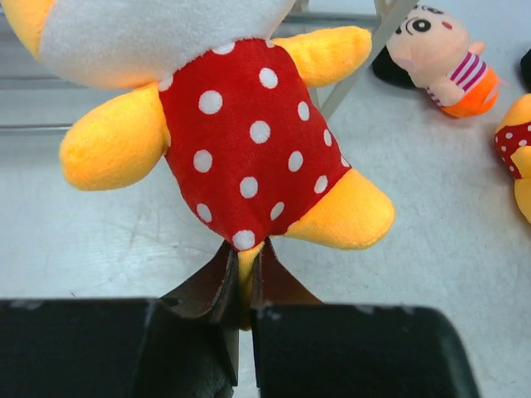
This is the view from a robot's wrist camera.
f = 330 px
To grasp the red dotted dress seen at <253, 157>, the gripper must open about 0.06 metres.
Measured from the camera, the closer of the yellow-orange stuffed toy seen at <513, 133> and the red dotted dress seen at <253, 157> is the red dotted dress.
